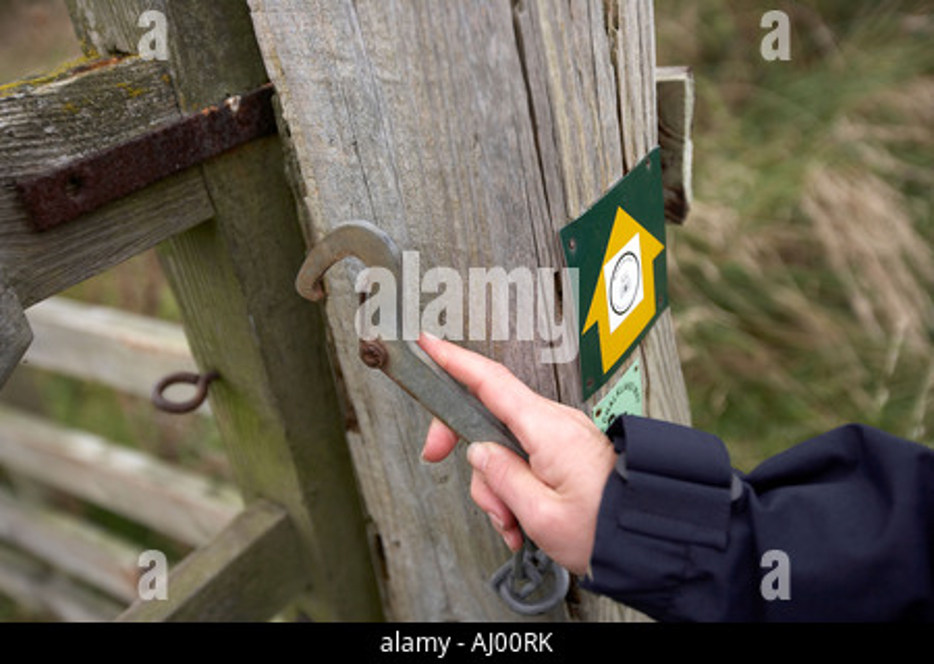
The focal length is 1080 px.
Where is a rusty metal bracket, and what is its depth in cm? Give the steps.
Location: (146, 158)
Opposite edges: (25, 208), (270, 106)
Size in the image = sqrt((270 - 25)^2 + (208 - 106)^2) = 265 px
Actual size: about 15.3 cm
Distance = focal length * actual size / size in the image = 1080 * 15.3 / 265 = 62.4 cm
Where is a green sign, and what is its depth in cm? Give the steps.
Location: (619, 270)
Opposite edges: (592, 395), (654, 150)
Size in the image = sqrt((654 - 592)^2 + (395 - 150)^2) = 253 px
Actual size: about 15.9 cm
Distance = focal length * actual size / size in the image = 1080 * 15.9 / 253 = 67.9 cm
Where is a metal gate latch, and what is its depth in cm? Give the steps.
Location: (438, 397)
Opposite edges: (335, 231), (555, 604)
Size in the image = sqrt((555 - 335)^2 + (604 - 231)^2) = 433 px
Actual size: about 25.0 cm
Distance = focal length * actual size / size in the image = 1080 * 25.0 / 433 = 62.4 cm
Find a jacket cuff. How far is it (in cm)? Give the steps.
Location: (658, 511)
Opposite edges: (627, 604), (685, 428)
Size in the image = sqrt((685 - 627)^2 + (604 - 428)^2) = 185 px
Actual size: about 10.3 cm
Distance = focal length * actual size / size in the image = 1080 * 10.3 / 185 = 60.1 cm
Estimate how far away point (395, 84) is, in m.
0.590
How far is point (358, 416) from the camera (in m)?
0.771
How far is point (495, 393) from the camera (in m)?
0.624
